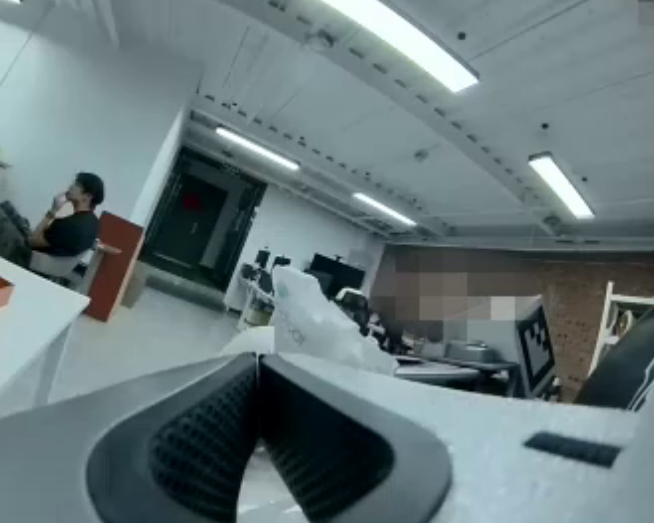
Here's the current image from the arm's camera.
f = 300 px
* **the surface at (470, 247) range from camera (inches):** 194.0
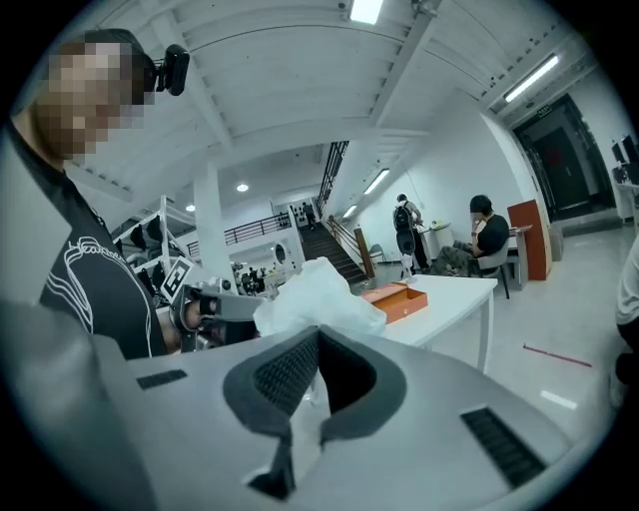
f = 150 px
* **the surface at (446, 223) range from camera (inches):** 89.2
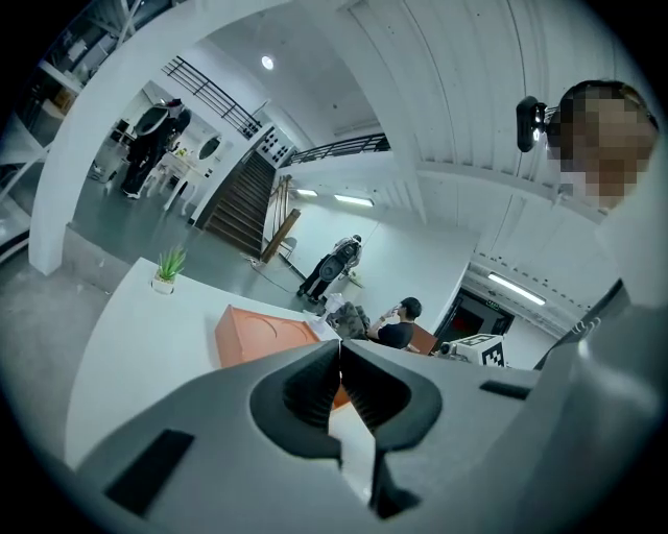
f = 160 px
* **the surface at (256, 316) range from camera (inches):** 13.1
